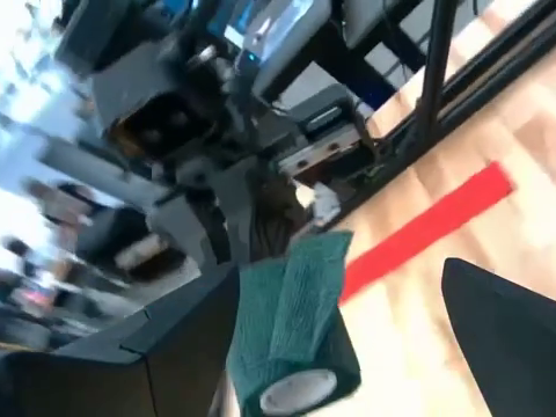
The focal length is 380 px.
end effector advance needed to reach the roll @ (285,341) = 2 centimeters
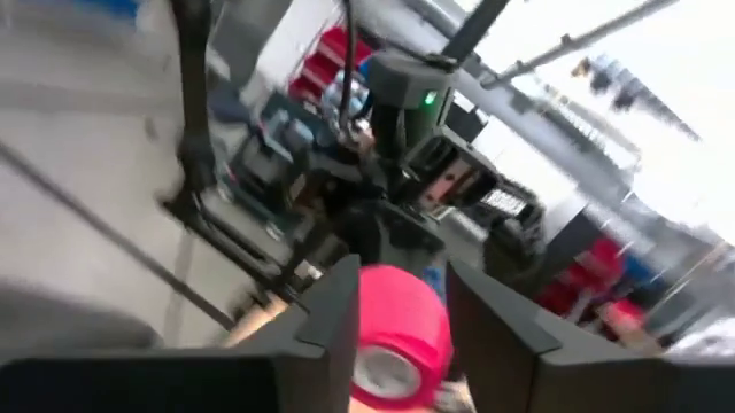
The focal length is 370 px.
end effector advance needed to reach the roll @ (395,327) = 3 centimeters
